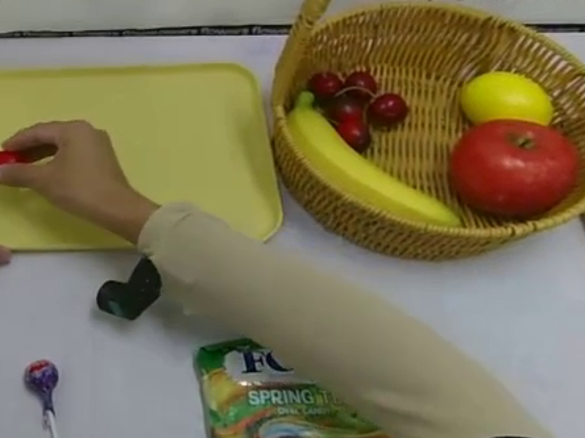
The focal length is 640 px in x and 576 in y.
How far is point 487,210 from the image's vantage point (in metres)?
0.57

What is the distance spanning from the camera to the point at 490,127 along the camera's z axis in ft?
1.86

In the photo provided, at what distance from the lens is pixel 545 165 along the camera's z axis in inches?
21.50

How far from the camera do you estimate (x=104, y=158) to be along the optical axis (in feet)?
1.52

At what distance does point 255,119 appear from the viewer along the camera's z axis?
2.006 ft

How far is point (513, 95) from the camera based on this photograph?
616mm

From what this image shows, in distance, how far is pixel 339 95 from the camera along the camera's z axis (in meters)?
0.61

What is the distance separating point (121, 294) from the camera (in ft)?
1.51

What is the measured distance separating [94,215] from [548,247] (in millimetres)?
366

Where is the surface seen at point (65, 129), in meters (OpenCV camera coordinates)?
(-0.167, -0.075, 0.462)

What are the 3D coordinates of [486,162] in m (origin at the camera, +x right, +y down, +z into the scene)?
(0.139, -0.050, 0.552)

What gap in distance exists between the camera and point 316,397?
0.48m

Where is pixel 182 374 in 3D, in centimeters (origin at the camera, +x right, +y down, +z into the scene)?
(-8.1, 12.9, 48.9)
